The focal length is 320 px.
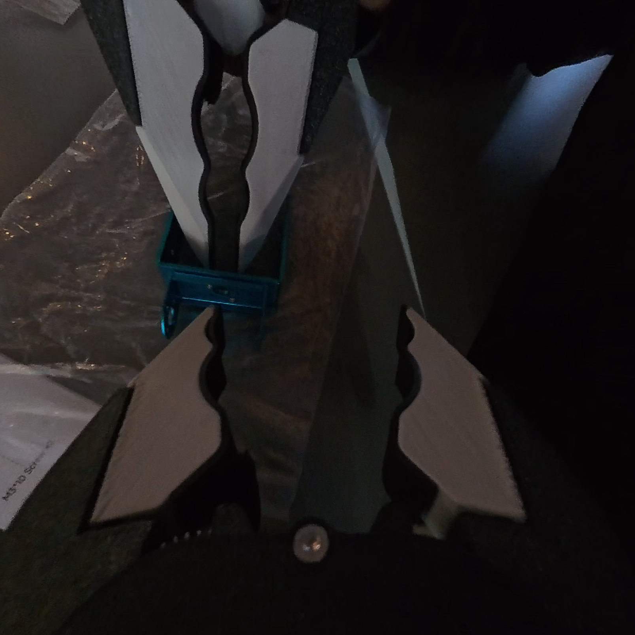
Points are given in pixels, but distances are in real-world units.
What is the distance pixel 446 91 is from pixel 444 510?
0.343 m

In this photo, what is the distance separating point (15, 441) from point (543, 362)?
237 millimetres

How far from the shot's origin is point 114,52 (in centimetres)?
11.6

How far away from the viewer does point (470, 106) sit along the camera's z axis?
29.3 centimetres

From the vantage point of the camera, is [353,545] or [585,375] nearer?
[353,545]

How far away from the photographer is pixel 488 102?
0.990 feet

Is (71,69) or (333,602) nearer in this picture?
(333,602)

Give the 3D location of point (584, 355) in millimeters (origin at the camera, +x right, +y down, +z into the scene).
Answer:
(123, 19, 147)

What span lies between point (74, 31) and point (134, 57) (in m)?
0.182

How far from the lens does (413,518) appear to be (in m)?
0.066

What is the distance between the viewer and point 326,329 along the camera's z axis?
17.0 centimetres

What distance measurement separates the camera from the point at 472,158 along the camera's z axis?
0.856 ft

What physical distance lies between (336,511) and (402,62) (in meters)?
0.360

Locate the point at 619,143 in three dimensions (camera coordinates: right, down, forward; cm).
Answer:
(13.2, -7.5, 14.5)

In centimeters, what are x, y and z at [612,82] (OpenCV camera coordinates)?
(13.9, -11.0, 15.9)

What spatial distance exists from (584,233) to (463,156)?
0.441 ft

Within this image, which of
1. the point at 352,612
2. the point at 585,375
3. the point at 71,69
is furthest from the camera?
the point at 71,69

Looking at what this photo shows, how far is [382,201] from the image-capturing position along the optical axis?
0.220 metres

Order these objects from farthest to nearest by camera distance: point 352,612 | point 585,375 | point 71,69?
point 71,69
point 585,375
point 352,612

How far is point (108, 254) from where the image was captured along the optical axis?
16.3 centimetres

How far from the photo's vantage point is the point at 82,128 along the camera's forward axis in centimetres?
19.5

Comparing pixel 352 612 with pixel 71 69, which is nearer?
pixel 352 612

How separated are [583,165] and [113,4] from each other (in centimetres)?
20.7
